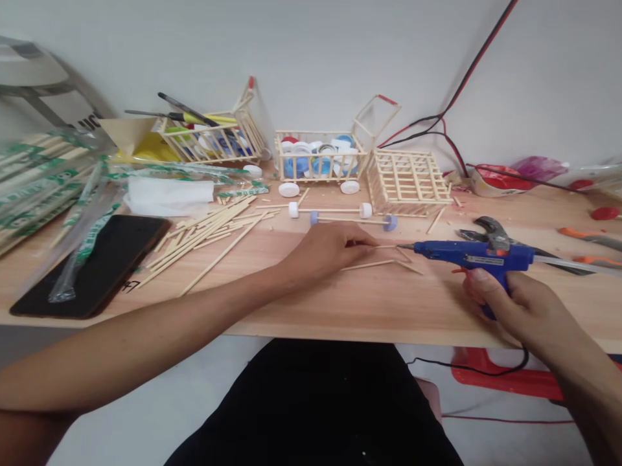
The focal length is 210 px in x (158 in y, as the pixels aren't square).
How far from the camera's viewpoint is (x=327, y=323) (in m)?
0.217

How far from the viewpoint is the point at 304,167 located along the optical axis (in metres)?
0.317

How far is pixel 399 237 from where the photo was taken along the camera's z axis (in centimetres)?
30.4

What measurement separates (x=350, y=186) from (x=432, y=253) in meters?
0.198

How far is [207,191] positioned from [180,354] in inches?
10.56

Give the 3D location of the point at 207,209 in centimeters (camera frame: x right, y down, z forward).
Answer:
(-15.7, -4.7, 32.9)

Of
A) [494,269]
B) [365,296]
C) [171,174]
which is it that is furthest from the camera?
[171,174]

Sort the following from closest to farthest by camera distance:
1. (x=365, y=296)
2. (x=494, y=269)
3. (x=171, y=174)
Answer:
(x=494, y=269)
(x=365, y=296)
(x=171, y=174)

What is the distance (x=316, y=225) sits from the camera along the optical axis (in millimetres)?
233

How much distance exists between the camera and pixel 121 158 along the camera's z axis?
32.1 centimetres

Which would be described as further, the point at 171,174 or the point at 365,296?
the point at 171,174

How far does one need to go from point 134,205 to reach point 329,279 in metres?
0.305

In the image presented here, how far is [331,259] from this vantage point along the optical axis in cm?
20.8

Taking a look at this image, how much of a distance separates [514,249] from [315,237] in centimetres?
18.8

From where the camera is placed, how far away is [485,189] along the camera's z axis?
349mm

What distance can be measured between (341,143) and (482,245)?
0.272 meters

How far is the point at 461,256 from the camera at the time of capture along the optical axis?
0.654 ft

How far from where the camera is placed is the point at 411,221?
324 mm

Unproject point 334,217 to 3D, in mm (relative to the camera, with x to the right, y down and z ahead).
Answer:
(39, -34, 329)

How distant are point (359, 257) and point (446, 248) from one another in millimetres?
96

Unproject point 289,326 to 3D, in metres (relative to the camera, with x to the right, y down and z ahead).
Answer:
(-0.021, 0.129, 0.216)

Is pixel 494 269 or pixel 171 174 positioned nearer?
pixel 494 269
